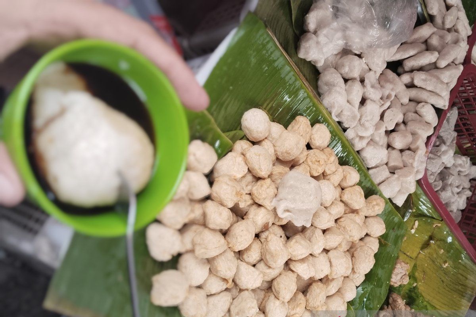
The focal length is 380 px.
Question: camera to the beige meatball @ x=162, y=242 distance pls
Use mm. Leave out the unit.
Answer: 305

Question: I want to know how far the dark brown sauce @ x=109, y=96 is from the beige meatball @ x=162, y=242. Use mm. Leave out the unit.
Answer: 126

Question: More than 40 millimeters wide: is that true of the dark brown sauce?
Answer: yes

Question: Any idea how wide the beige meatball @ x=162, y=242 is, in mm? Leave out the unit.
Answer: 32

